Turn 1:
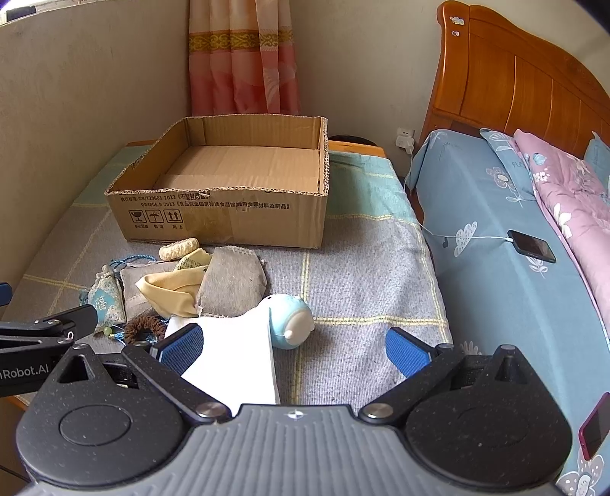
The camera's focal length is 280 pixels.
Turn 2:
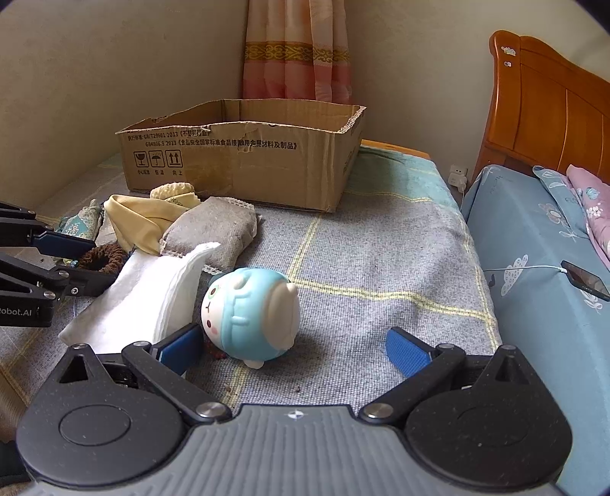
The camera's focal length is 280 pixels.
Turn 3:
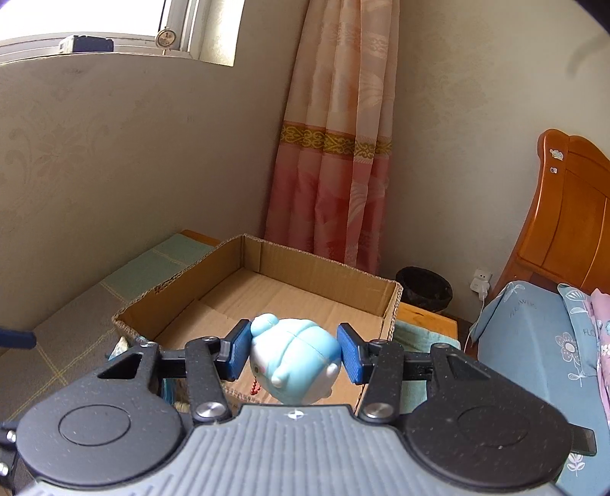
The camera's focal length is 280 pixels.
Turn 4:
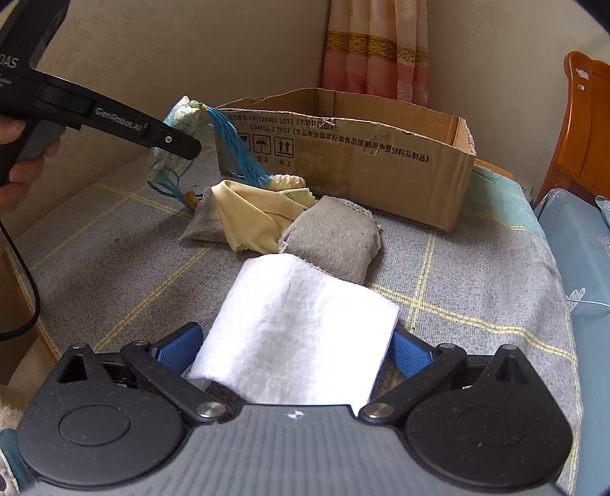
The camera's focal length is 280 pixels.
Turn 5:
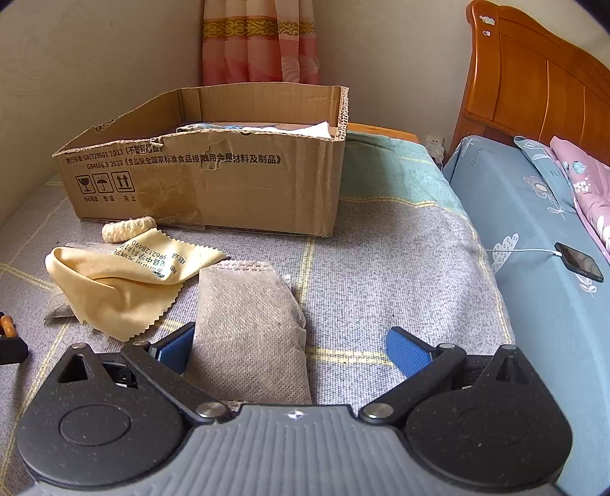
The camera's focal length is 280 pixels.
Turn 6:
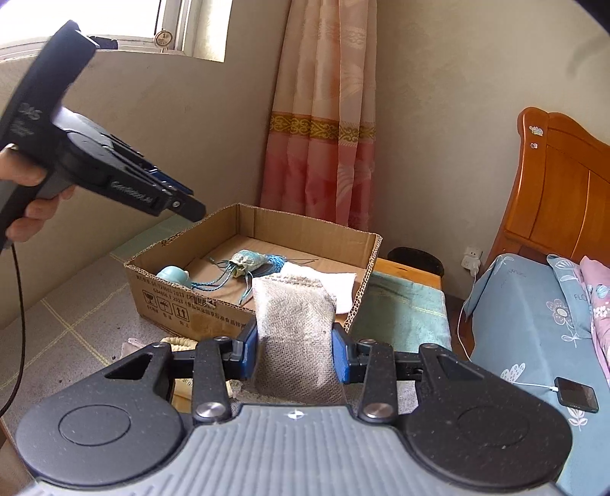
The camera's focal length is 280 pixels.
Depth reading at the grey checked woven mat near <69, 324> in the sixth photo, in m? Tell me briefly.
Close to 0.282 meters.
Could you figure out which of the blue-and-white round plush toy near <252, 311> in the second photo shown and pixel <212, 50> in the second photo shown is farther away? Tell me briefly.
Pixel <212, 50> in the second photo shown.
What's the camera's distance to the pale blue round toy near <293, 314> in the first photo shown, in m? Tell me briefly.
Around 0.221 meters.
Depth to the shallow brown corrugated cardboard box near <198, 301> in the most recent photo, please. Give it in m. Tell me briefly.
Approximately 0.255 meters.
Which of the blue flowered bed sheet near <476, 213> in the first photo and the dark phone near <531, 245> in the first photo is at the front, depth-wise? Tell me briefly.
The dark phone, by the look of it.
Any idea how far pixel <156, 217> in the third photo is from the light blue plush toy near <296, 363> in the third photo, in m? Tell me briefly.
About 0.484 meters apart.
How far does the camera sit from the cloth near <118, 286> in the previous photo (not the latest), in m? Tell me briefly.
Roughly 0.145 meters from the viewpoint.
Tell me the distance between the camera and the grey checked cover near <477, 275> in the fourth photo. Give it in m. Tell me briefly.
0.192 meters, roughly.
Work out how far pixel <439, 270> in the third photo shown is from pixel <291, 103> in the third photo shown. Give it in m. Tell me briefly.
The distance is about 0.924 meters.
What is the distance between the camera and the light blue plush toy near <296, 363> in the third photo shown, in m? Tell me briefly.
It's 0.109 meters away.
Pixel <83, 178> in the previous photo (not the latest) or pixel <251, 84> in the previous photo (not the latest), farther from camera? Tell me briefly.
Looks like pixel <251, 84> in the previous photo (not the latest).
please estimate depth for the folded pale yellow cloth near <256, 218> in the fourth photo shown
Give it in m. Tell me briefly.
I'd say 0.185 meters.
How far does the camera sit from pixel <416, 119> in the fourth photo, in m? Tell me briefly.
It's 0.373 meters away.
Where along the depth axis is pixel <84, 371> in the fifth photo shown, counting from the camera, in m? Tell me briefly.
Looks like 0.073 meters.
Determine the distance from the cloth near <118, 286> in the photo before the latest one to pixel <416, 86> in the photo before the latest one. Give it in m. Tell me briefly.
Close to 1.245 meters.
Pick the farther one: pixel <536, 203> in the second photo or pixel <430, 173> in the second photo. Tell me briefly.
Pixel <536, 203> in the second photo is the farther one.
